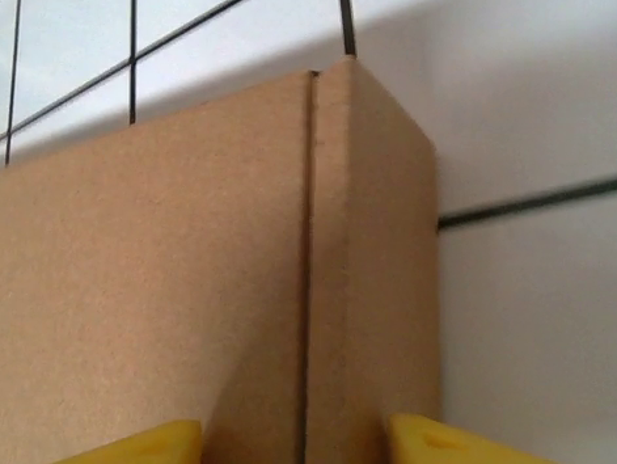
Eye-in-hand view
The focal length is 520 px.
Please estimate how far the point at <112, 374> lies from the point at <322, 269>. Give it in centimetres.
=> About 5.7 centimetres
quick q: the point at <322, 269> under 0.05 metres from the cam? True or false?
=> False
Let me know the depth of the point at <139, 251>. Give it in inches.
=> About 4.5 inches
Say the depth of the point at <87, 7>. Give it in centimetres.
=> About 24.8 centimetres
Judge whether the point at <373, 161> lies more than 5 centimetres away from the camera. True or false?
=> True
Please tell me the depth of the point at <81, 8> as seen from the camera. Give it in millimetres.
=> About 250 millimetres
